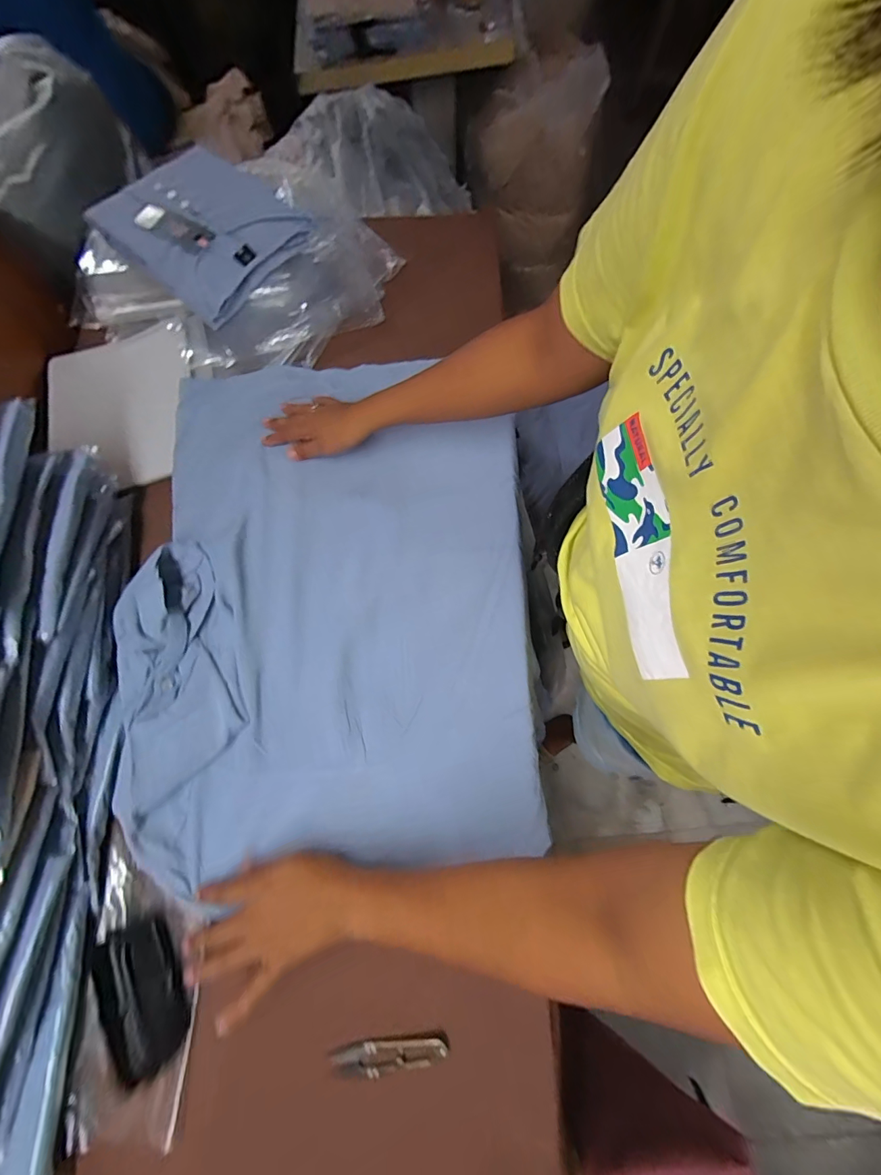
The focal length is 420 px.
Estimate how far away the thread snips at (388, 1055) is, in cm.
36.4
